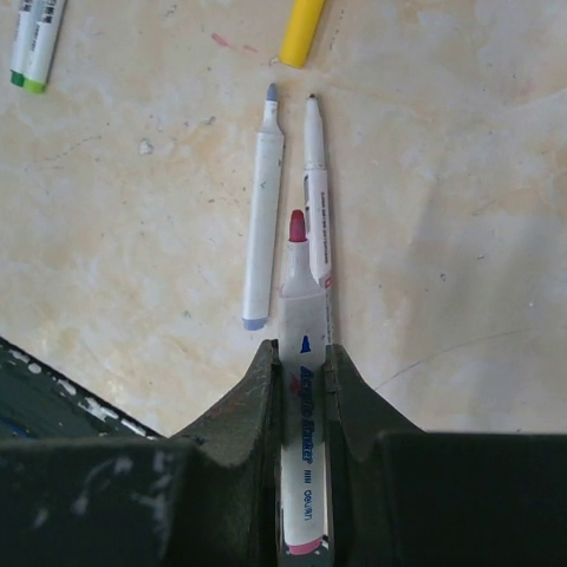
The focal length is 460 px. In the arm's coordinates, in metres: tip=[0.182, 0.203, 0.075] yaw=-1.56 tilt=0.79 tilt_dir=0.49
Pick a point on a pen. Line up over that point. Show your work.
Pen: pixel (315, 176)
Spot straight below the gripper: (372, 307)
Gap right in the picture ≈ -0.022 m
Gap up in the picture ≈ 0.057 m
Picture right, in the arm's axes = (cos(yaw), sin(yaw)) = (cos(-1.56), sin(-1.56)) = (0.011, -1.000)
Picture up, in the arm's axes = (-sin(yaw), cos(yaw)) = (1.000, 0.011)
Move = gap right × picture right + gap up × picture up = -0.022 × (0.011, -1.000) + 0.057 × (1.000, 0.011) = (0.057, 0.023) m
Goal = tip + move = (0.182, 0.203) + (0.057, 0.023) = (0.239, 0.226) m
Distance to move = √(0.057² + 0.023²) = 0.061 m
Lined up before moving (within 0.02 m)? 0.061 ≥ 0.02, so no
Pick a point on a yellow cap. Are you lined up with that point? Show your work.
Yellow cap: pixel (292, 40)
Spot straight below the gripper: (372, 307)
Gap right in the picture ≈ -0.031 m
Gap up in the picture ≈ 0.110 m
Picture right, in the arm's axes = (cos(yaw), sin(yaw)) = (cos(-1.56), sin(-1.56)) = (0.011, -1.000)
Picture up, in the arm's axes = (-sin(yaw), cos(yaw)) = (1.000, 0.011)
Move = gap right × picture right + gap up × picture up = -0.031 × (0.011, -1.000) + 0.110 × (1.000, 0.011) = (0.110, 0.032) m
Goal = tip + move = (0.182, 0.203) + (0.110, 0.032) = (0.292, 0.235) m
Distance to move = √(0.110² + 0.032²) = 0.115 m
Lined up (within 0.02 m)? 0.115 ≥ 0.02, so no
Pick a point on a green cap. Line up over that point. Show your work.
Green cap: pixel (34, 88)
Spot straight below the gripper: (372, 307)
Gap right in the picture ≈ -0.194 m
Gap up in the picture ≈ 0.107 m
Picture right, in the arm's axes = (cos(yaw), sin(yaw)) = (cos(-1.56), sin(-1.56)) = (0.011, -1.000)
Picture up, in the arm's axes = (-sin(yaw), cos(yaw)) = (1.000, 0.011)
Move = gap right × picture right + gap up × picture up = -0.194 × (0.011, -1.000) + 0.107 × (1.000, 0.011) = (0.105, 0.195) m
Goal = tip + move = (0.182, 0.203) + (0.105, 0.195) = (0.287, 0.398) m
Distance to move = √(0.105² + 0.195²) = 0.221 m
Lined up before moving (within 0.02 m)? 0.221 ≥ 0.02, so no
